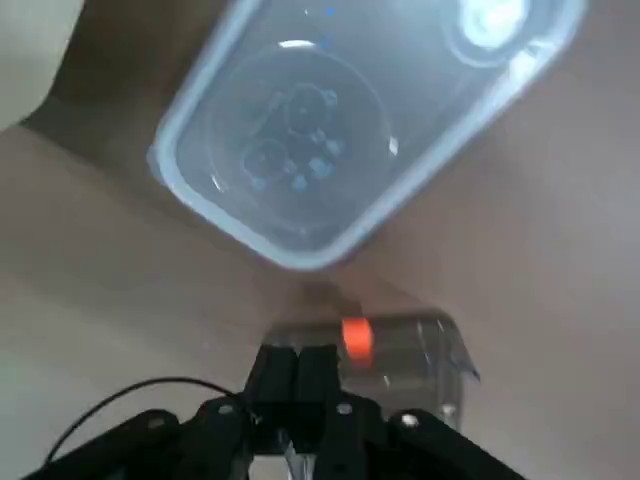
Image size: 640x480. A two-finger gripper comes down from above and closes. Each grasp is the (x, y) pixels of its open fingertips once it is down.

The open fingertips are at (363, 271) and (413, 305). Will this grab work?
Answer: No

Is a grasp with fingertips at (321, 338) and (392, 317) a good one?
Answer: Yes

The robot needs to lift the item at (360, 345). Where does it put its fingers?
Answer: [[326, 333], [386, 330]]

